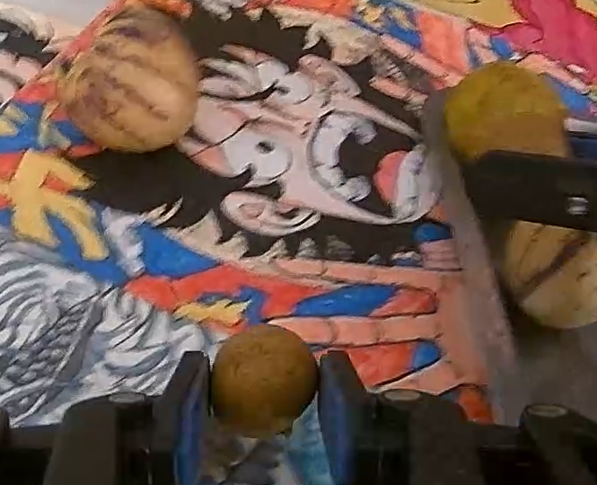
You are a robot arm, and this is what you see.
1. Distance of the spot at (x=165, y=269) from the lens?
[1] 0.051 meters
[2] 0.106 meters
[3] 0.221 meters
3
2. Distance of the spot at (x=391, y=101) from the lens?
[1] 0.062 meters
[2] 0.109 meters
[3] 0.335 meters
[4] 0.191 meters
3
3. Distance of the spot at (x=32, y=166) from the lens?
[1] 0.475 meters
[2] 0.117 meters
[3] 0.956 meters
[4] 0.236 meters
4
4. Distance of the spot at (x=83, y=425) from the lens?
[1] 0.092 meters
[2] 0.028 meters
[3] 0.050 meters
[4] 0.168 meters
1
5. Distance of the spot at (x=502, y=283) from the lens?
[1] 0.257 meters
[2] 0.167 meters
1
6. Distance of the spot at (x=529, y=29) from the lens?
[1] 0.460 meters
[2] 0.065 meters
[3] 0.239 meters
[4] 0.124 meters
1
